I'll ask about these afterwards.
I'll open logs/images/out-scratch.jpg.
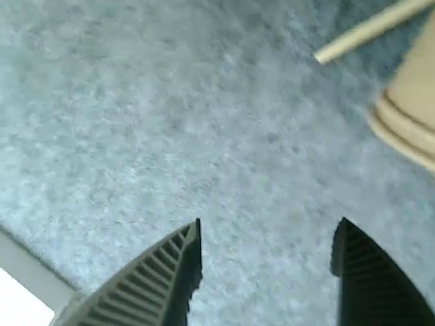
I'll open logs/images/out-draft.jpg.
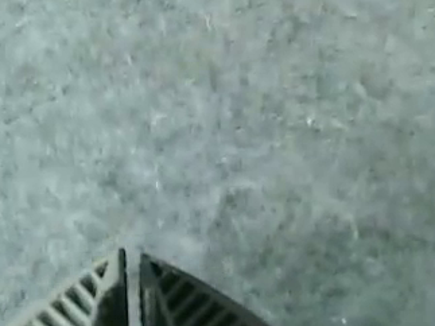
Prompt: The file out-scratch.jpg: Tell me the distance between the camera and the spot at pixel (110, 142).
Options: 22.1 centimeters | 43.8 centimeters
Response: 22.1 centimeters

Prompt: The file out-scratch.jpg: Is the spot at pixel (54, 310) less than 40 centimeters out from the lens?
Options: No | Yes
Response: Yes

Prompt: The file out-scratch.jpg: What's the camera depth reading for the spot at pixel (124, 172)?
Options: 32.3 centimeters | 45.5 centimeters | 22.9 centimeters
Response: 22.9 centimeters

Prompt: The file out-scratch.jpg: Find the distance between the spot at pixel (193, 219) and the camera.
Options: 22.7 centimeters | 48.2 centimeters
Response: 22.7 centimeters

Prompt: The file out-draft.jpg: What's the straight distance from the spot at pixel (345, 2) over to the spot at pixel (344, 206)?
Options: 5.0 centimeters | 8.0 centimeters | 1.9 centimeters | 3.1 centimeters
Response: 8.0 centimeters

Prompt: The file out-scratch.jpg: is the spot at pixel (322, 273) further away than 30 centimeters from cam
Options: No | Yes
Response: No

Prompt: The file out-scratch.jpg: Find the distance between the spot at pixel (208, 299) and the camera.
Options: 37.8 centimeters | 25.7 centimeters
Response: 25.7 centimeters

